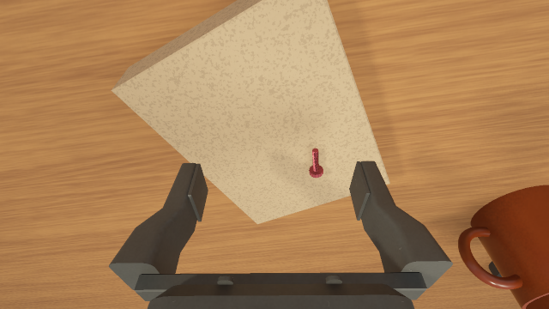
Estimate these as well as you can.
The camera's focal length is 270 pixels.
> Estimate the distance from the camera to the mug at (514, 245). (in centimeters)
In this image, the depth of the mug at (514, 245) is roughly 24.5 centimetres.
> Estimate the distance from the camera to point (53, 100). (in centimeters)
In this image, the depth of point (53, 100) is roughly 17.7 centimetres.
> Estimate the distance from the camera to the bolt at (316, 168). (in centimeters)
In this image, the depth of the bolt at (316, 168) is roughly 18.0 centimetres.
> Estimate the distance from the camera to point (468, 199). (in centimeters)
In this image, the depth of point (468, 199) is roughly 26.9 centimetres.
> Estimate the distance from the camera to the box at (259, 105). (in centimeters)
In this image, the depth of the box at (259, 105) is roughly 15.1 centimetres.
> Estimate the distance from the camera to point (510, 246). (in centimeters)
In this image, the depth of point (510, 246) is roughly 24.7 centimetres.
> distance from the mug at (514, 245) to point (21, 213) (centimeters)?
The distance from the mug at (514, 245) to point (21, 213) is 46.7 centimetres.
> How far off is point (244, 106) from whoever took this picture (centimeters)?
In this image, the depth of point (244, 106) is roughly 15.2 centimetres.
